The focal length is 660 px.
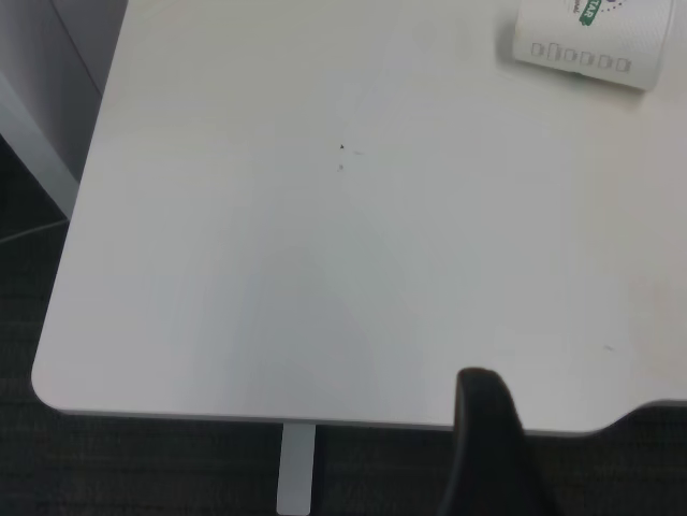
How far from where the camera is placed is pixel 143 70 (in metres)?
0.610

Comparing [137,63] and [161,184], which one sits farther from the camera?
[137,63]

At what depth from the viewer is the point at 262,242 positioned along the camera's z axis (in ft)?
1.728

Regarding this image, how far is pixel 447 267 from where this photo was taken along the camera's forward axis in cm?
51.2

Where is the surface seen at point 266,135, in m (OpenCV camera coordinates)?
(-0.073, -0.113, 0.573)

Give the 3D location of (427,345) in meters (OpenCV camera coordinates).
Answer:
(0.057, 0.059, 0.485)

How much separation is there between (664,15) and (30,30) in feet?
1.876

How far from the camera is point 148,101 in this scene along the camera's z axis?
59.3 cm

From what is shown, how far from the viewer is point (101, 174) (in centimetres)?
56.0

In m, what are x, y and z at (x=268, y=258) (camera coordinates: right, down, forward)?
(-0.065, -0.006, 0.520)

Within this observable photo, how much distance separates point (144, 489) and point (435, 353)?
95.1 cm

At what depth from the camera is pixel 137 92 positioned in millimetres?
598

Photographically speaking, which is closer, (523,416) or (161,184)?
(523,416)

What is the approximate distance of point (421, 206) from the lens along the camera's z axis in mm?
536

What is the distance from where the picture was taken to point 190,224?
1.757ft

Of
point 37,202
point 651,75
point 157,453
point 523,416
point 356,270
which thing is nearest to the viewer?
point 523,416

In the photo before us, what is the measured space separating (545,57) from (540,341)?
0.251 meters

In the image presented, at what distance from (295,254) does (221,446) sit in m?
0.857

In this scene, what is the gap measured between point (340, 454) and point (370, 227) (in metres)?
0.827

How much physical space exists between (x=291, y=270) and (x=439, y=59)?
247 millimetres

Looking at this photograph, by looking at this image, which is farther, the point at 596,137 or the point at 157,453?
the point at 157,453

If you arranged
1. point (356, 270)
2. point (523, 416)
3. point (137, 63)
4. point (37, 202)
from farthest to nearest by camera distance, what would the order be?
1. point (37, 202)
2. point (137, 63)
3. point (356, 270)
4. point (523, 416)

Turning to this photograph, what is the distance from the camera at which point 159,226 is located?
21.08 inches
